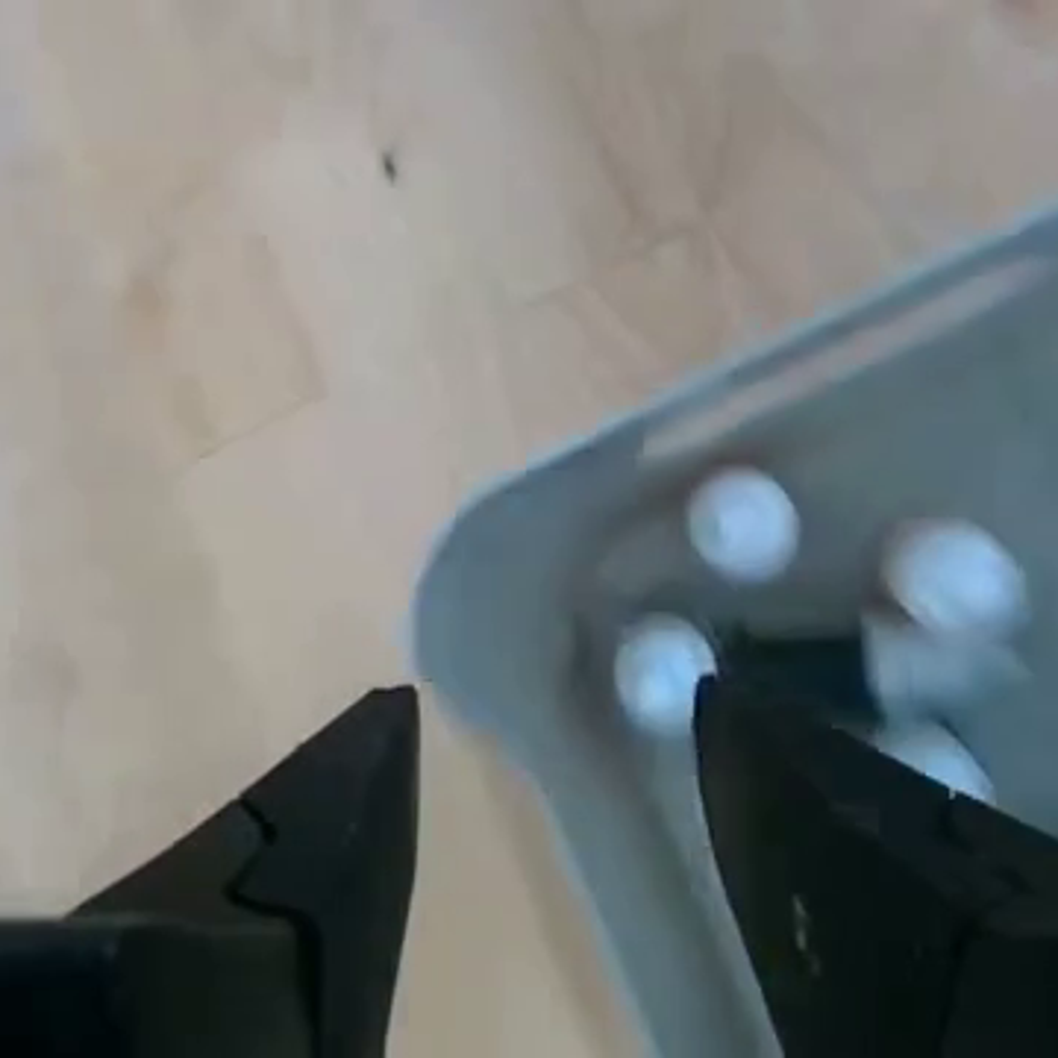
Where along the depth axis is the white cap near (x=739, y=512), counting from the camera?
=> I'd estimate 16.9 centimeters.
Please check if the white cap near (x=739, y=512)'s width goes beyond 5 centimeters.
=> No.
